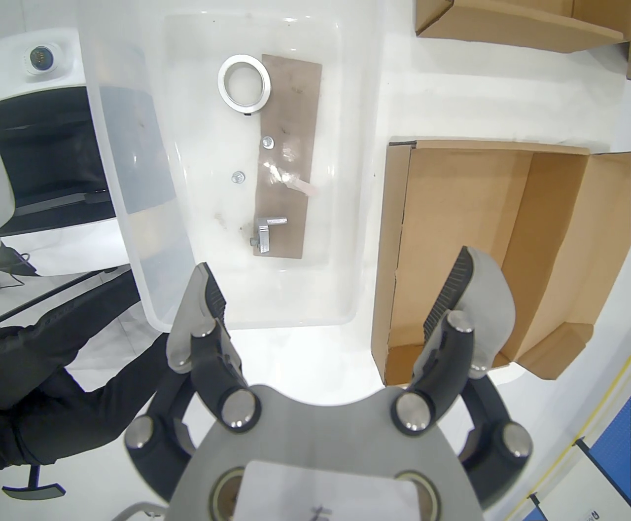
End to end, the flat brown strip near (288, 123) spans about 21.5 centimeters.
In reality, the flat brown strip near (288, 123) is 5.9 centimeters wide.
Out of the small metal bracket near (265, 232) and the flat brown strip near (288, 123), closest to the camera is the flat brown strip.
